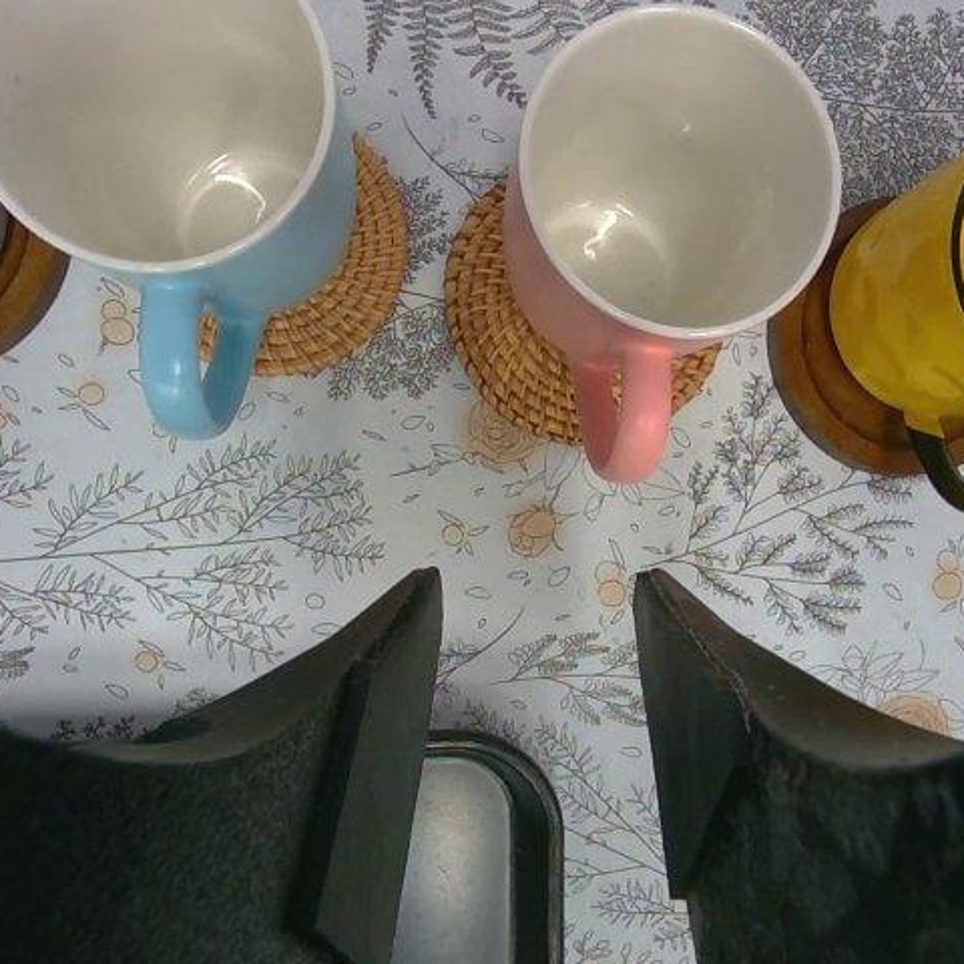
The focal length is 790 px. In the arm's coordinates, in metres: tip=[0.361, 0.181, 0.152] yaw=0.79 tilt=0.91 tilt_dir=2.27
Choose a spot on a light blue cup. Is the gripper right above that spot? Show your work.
Light blue cup: at (165, 139)
Going straight down, the gripper lands at: (497, 554)
Offset right in the picture ≈ -0.105 m
Offset up in the picture ≈ 0.132 m
Picture right, in the arm's axes = (cos(yaw), sin(yaw)) = (cos(0.79), sin(0.79)) = (0.704, 0.710)
Picture up, in the arm's axes = (-sin(yaw), cos(yaw)) = (-0.710, 0.704)
Move = offset right × picture right + offset up × picture up = -0.105 × (0.704, 0.710) + 0.132 × (-0.710, 0.704) = (-0.168, 0.018) m
Target = tip + move = (0.361, 0.181) + (-0.168, 0.018) = (0.193, 0.199) m
Distance to move = √((-0.168)² + 0.018²) = 0.169 m
Lined up (within 0.02 m)? 0.169 ≥ 0.02, so no
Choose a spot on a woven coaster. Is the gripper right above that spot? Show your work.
Woven coaster: at (318, 332)
Going straight down, the gripper lands at: (497, 554)
Offset right in the picture ≈ -0.063 m
Offset up in the picture ≈ 0.079 m
Picture right, in the arm's axes = (cos(yaw), sin(yaw)) = (cos(0.79), sin(0.79)) = (0.704, 0.710)
Picture up, in the arm's axes = (-sin(yaw), cos(yaw)) = (-0.710, 0.704)
Move = offset right × picture right + offset up × picture up = -0.063 × (0.704, 0.710) + 0.079 × (-0.710, 0.704) = (-0.100, 0.011) m
Target = tip + move = (0.361, 0.181) + (-0.100, 0.011) = (0.261, 0.192) m
Distance to move = √((-0.100)² + 0.011²) = 0.101 m
Lined up (within 0.02 m)? 0.101 ≥ 0.02, so no
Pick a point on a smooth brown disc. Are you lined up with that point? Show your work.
Smooth brown disc: at (862, 432)
Going straight down, the gripper lands at: (497, 554)
Offset right in the picture ≈ 0.140 m
Offset up in the picture ≈ 0.045 m
Picture right, in the arm's axes = (cos(yaw), sin(yaw)) = (cos(0.79), sin(0.79)) = (0.704, 0.710)
Picture up, in the arm's axes = (-sin(yaw), cos(yaw)) = (-0.710, 0.704)
Move = offset right × picture right + offset up × picture up = 0.140 × (0.704, 0.710) + 0.045 × (-0.710, 0.704) = (0.067, 0.131) m
Target = tip + move = (0.361, 0.181) + (0.067, 0.131) = (0.428, 0.312) m
Distance to move = √(0.067² + 0.131²) = 0.147 m
Lined up (within 0.02 m)? 0.147 ≥ 0.02, so no
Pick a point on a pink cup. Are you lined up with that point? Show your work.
Pink cup: at (675, 185)
Going straight down, the gripper lands at: (497, 554)
Offset right in the picture ≈ 0.056 m
Offset up in the picture ≈ 0.122 m
Picture right, in the arm's axes = (cos(yaw), sin(yaw)) = (cos(0.79), sin(0.79)) = (0.704, 0.710)
Picture up, in the arm's axes = (-sin(yaw), cos(yaw)) = (-0.710, 0.704)
Move = offset right × picture right + offset up × picture up = 0.056 × (0.704, 0.710) + 0.122 × (-0.710, 0.704) = (-0.047, 0.126) m
Target = tip + move = (0.361, 0.181) + (-0.047, 0.126) = (0.314, 0.307) m
Distance to move = √((-0.047)² + 0.126²) = 0.134 m
Lined up (within 0.02 m)? 0.134 ≥ 0.02, so no
